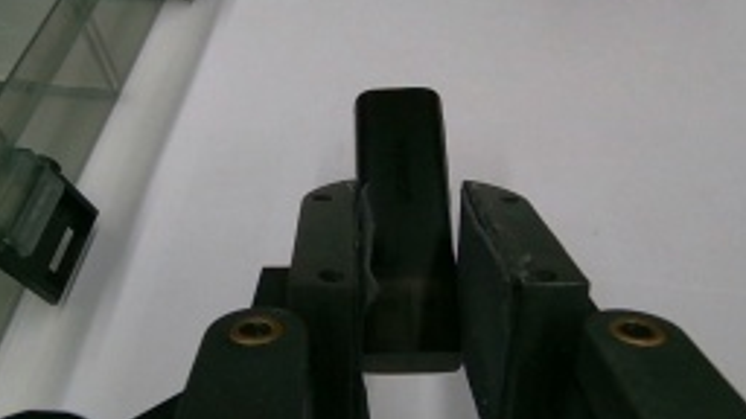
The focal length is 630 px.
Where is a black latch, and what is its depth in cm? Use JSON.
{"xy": [30, 228], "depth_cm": 14.2}
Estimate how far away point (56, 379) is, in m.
0.146
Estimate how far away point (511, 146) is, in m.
0.181
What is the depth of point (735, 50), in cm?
20.0
